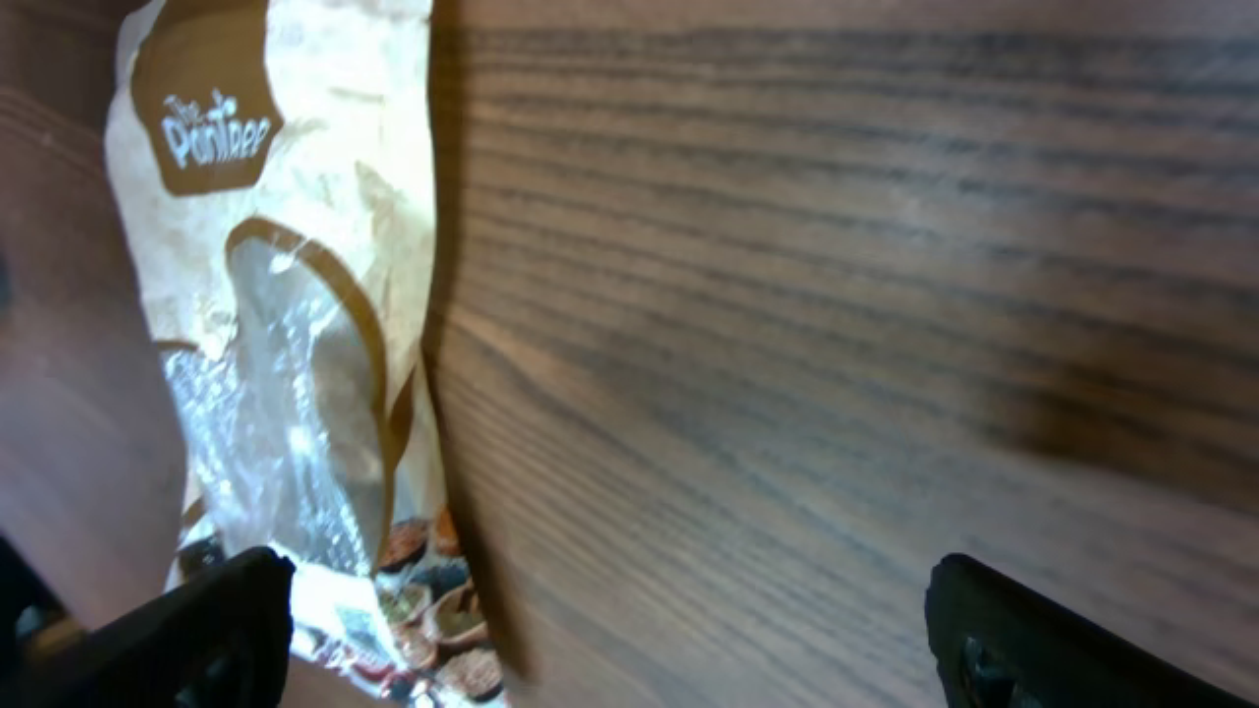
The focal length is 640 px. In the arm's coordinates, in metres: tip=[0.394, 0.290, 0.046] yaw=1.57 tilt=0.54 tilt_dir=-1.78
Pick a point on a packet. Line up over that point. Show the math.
Packet: pixel (268, 148)
Where the gripper would land: (747, 448)
Error right in the picture ≈ -0.122 m
Error up in the picture ≈ 0.060 m
Picture right, in the arm's axes = (cos(yaw), sin(yaw)) = (cos(1.57), sin(1.57)) = (0.001, 1.000)
Picture up, in the arm's axes = (-sin(yaw), cos(yaw)) = (-1.000, 0.001)
Move = error right × picture right + error up × picture up = -0.122 × (0.001, 1.000) + 0.060 × (-1.000, 0.001) = (-0.060, -0.122) m
Target = tip + move = (0.394, 0.290) + (-0.060, -0.122) = (0.334, 0.168) m
Length of the move = √((-0.060)² + (-0.122)²) = 0.136 m
Already lined up (within 0.02 m)? 0.136 ≥ 0.02, so no
